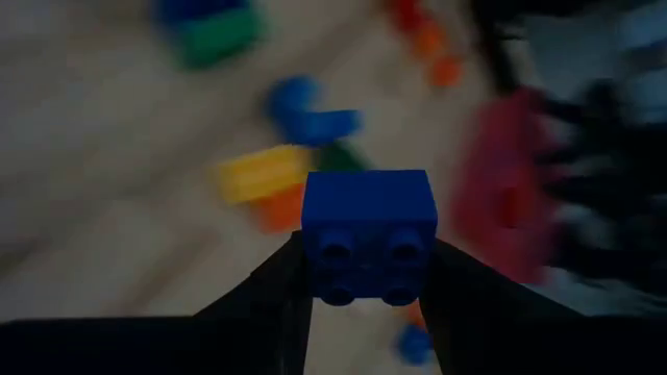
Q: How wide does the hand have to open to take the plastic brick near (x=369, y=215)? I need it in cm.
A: My estimate is 3.2 cm.
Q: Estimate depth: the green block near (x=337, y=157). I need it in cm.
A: Around 30.3 cm.
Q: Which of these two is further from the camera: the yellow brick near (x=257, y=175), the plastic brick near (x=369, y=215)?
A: the yellow brick
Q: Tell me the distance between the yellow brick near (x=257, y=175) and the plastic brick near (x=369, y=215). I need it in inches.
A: Around 7.3 in.
